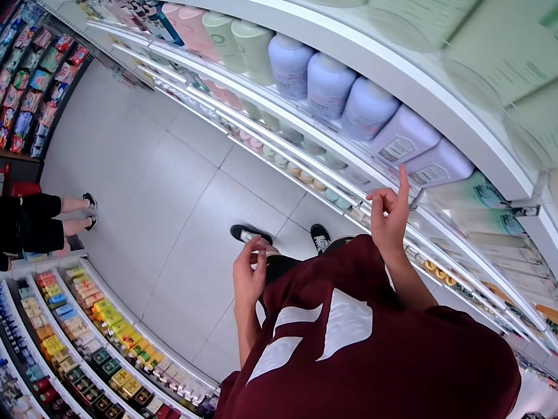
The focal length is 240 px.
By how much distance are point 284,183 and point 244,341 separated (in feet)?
3.832

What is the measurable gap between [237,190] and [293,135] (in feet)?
2.965

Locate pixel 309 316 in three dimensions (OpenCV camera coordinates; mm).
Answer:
(46, 172, 347)

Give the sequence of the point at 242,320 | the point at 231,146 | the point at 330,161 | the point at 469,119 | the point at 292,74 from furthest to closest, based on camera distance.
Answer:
1. the point at 231,146
2. the point at 330,161
3. the point at 242,320
4. the point at 292,74
5. the point at 469,119

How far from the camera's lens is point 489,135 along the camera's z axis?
0.419 feet

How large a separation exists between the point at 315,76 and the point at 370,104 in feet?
0.332

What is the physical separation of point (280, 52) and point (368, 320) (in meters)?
0.418

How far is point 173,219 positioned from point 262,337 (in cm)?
136.1

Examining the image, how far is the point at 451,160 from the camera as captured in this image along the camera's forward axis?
10.42 inches

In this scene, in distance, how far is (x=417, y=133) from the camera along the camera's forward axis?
27.2 centimetres

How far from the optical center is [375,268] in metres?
0.473

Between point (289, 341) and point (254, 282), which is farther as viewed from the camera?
point (254, 282)

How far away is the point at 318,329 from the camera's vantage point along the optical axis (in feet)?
0.975

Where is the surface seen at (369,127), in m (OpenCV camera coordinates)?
(0.149, -0.138, 0.354)

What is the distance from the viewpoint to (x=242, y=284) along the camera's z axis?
0.447 m

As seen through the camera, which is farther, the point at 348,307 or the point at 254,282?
the point at 254,282

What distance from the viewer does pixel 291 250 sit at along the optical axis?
1.456 metres

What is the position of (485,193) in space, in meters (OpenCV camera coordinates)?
(0.299, -0.024, 0.244)

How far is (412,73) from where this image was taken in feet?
0.450

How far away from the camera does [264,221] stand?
1.495m

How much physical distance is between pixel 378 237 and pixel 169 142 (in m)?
1.625

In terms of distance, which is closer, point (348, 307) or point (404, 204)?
point (348, 307)

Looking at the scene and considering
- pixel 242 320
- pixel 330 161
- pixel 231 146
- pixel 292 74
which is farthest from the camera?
pixel 231 146
